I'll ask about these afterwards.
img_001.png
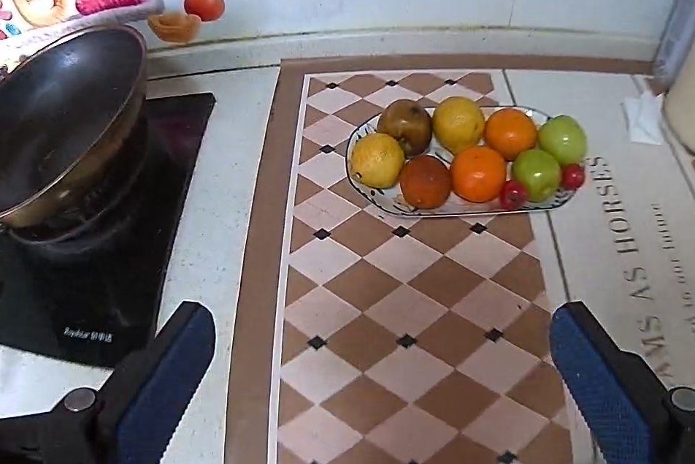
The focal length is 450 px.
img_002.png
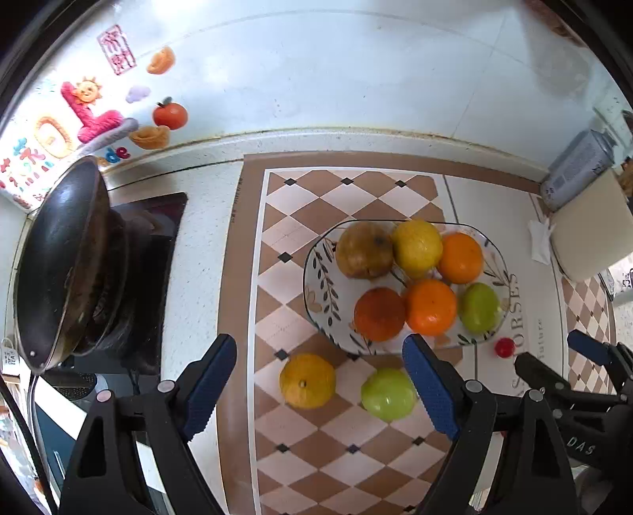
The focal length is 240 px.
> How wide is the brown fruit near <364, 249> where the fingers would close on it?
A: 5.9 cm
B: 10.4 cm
A
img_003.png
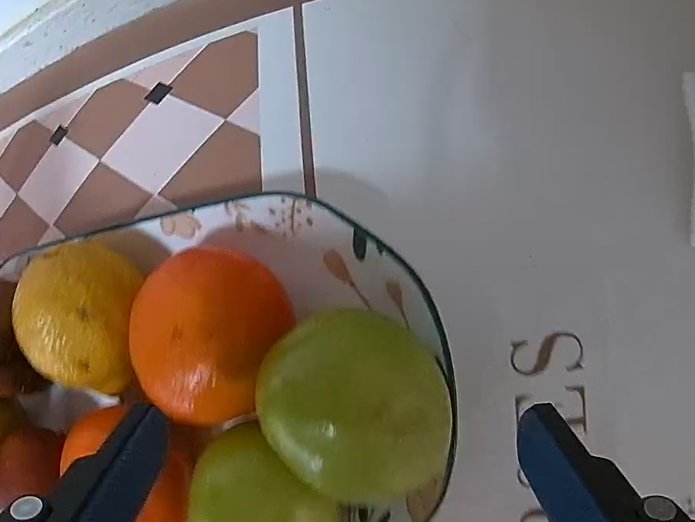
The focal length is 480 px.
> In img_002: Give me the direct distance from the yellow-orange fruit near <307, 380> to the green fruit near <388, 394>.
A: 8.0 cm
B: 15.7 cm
A
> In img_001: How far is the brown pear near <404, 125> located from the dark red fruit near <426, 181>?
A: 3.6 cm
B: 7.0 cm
B
